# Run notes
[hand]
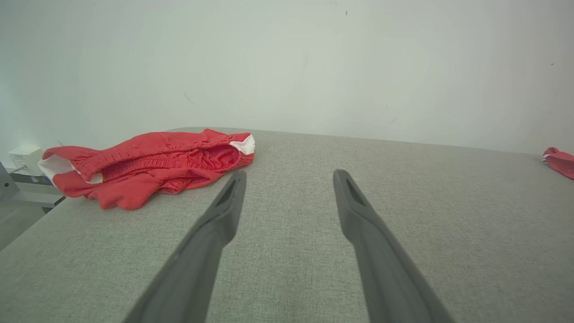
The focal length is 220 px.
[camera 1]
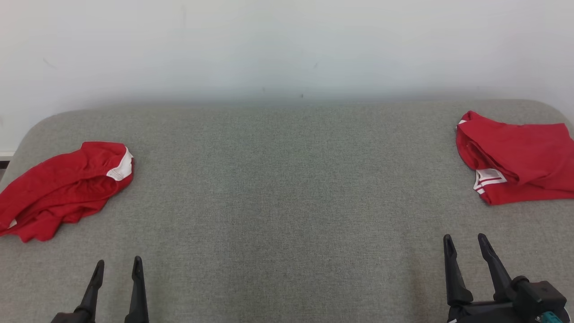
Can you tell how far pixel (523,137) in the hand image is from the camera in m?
0.611 m
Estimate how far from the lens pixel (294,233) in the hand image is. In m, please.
0.231 m
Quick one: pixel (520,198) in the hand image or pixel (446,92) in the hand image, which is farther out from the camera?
pixel (446,92) in the hand image
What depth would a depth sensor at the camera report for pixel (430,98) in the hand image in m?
0.572 m
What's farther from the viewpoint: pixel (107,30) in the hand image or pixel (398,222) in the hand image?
pixel (107,30) in the hand image
